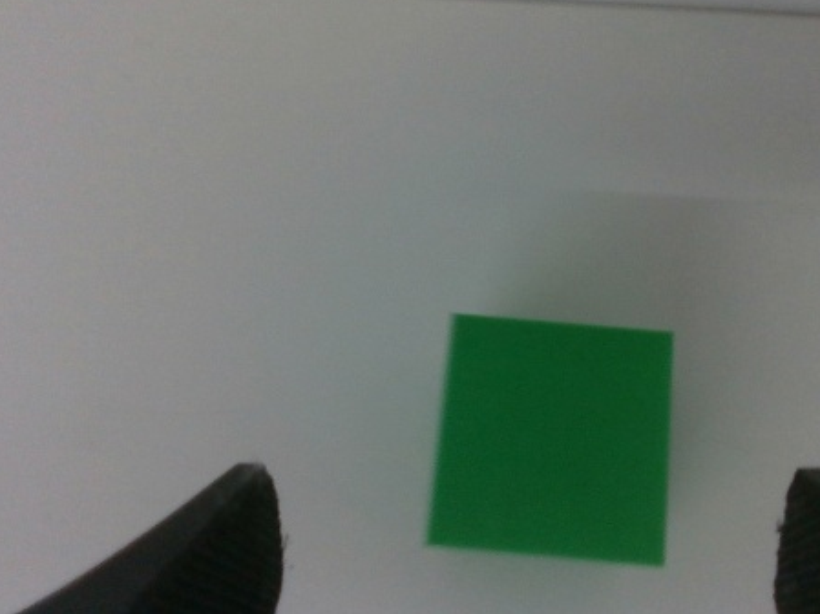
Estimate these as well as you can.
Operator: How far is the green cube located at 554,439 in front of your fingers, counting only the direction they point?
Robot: 5.7 centimeters from the fingertips.
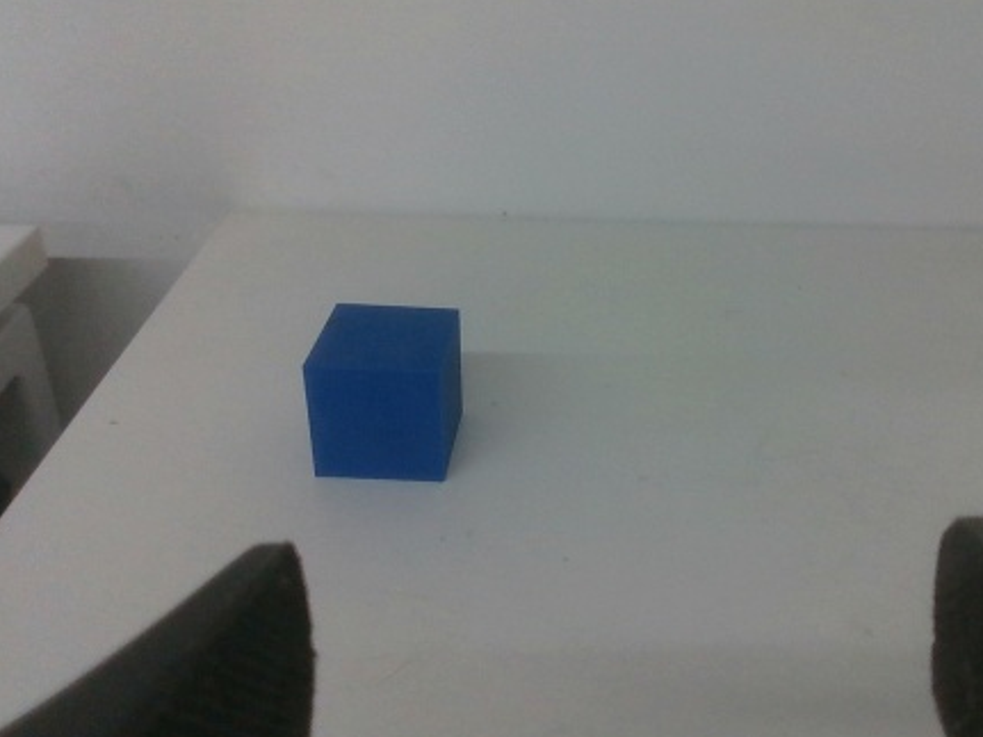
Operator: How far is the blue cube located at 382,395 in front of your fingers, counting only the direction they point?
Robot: 25.5 centimeters from the fingertips.
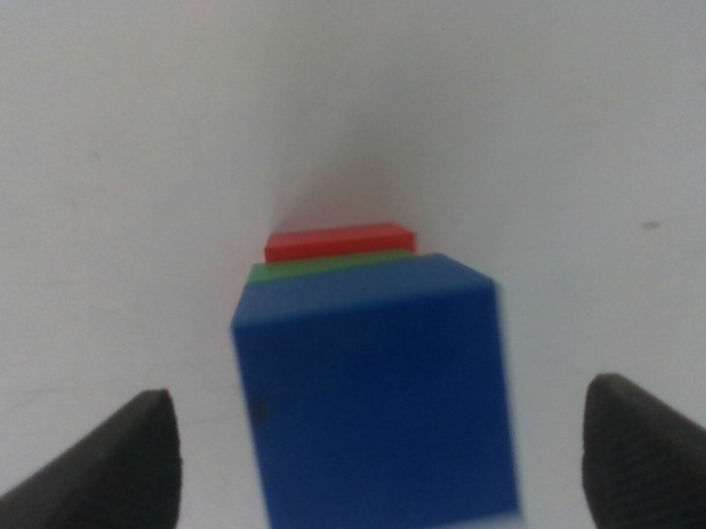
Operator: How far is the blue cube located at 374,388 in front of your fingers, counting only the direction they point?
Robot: 4.0 centimeters from the fingertips.
